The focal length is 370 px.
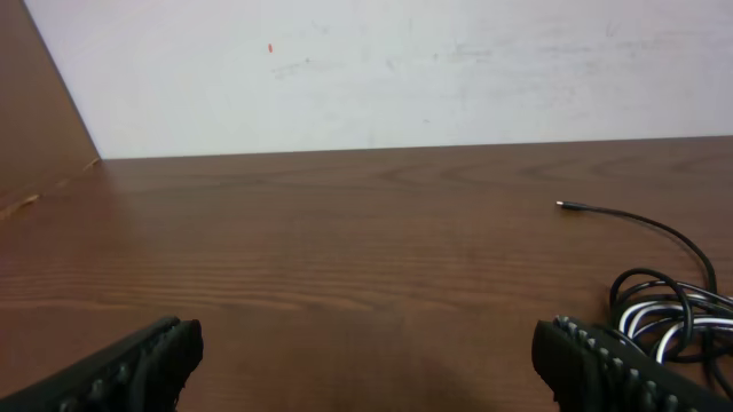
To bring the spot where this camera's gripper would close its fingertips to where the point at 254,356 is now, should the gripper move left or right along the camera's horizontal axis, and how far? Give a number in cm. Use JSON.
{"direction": "left", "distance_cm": 8.8}

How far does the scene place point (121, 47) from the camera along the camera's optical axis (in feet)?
1.829

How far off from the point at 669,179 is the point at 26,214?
0.859 meters

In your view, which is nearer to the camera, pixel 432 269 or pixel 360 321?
pixel 360 321

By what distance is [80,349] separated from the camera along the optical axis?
0.999 feet

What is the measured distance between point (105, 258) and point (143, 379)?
0.414 meters

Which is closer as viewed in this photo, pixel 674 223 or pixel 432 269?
pixel 432 269

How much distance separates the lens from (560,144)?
58.2cm

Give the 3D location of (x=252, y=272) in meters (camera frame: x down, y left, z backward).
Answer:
(0.067, 0.117, -0.372)

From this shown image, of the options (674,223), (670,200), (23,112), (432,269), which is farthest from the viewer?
(23,112)

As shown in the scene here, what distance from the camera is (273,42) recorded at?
54.2 centimetres

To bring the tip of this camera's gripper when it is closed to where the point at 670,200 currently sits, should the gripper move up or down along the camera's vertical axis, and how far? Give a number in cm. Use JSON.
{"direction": "up", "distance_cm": 4.0}

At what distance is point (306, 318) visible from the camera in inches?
12.51

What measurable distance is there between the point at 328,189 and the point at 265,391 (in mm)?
291

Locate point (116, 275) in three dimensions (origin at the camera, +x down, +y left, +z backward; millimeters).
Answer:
(72, 263, -384)

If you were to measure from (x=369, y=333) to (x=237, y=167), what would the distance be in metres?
0.396

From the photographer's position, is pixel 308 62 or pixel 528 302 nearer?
pixel 528 302

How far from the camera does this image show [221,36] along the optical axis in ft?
1.774

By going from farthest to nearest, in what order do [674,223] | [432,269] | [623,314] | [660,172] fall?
[660,172] → [674,223] → [432,269] → [623,314]

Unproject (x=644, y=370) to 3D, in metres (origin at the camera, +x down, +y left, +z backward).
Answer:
(0.030, -0.050, -0.066)

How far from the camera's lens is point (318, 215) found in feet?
1.497

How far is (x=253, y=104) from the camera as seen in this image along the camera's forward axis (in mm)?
591

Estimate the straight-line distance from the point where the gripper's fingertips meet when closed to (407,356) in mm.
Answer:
202

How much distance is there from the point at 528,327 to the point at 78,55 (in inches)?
28.21

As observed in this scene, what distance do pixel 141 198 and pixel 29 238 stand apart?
5.12 inches

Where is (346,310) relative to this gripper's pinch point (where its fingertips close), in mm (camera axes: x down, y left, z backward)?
(57, 19, -227)

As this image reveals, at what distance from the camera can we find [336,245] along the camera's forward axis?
1.318ft
